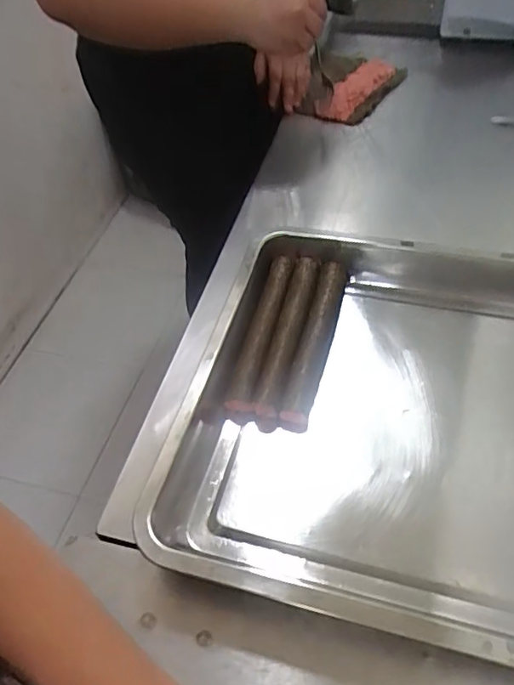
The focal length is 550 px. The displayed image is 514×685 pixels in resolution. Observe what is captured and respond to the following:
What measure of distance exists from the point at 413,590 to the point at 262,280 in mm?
334

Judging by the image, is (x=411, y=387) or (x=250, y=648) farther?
(x=411, y=387)

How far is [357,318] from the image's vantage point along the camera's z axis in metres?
0.597

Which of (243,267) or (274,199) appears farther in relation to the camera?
(274,199)

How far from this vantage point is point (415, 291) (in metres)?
0.601

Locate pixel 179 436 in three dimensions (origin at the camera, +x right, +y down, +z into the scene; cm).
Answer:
(-6.7, 8.1, 47.3)

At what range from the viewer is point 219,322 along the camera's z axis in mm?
549

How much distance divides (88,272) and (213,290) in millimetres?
1190

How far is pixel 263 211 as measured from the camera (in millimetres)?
718

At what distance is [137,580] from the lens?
1.447ft

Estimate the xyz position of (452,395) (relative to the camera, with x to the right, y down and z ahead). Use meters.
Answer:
(0.188, 0.051, 0.529)

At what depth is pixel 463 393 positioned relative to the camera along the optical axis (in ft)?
1.730

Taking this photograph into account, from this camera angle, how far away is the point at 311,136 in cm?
87.6

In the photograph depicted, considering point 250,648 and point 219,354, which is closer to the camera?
point 250,648

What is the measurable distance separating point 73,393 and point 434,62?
4.164 feet

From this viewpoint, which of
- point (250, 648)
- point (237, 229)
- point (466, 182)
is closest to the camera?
point (250, 648)

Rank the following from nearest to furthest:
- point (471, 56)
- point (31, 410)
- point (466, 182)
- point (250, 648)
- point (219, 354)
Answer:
point (250, 648), point (219, 354), point (466, 182), point (471, 56), point (31, 410)

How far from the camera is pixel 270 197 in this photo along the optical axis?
2.373 ft

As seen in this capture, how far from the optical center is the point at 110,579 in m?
0.439

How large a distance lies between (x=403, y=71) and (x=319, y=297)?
49.6 cm

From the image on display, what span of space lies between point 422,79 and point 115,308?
114.2cm

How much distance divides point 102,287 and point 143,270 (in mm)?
138

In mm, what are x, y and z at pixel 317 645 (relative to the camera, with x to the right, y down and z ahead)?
(45, 223, 404)
